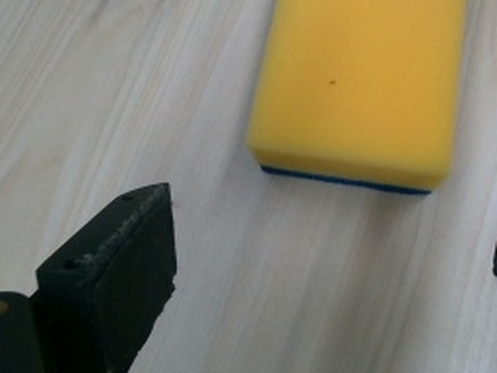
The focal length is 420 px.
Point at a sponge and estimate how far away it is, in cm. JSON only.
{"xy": [364, 65], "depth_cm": 14.6}
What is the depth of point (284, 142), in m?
0.142
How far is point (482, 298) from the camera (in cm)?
15.7
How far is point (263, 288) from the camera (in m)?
0.165
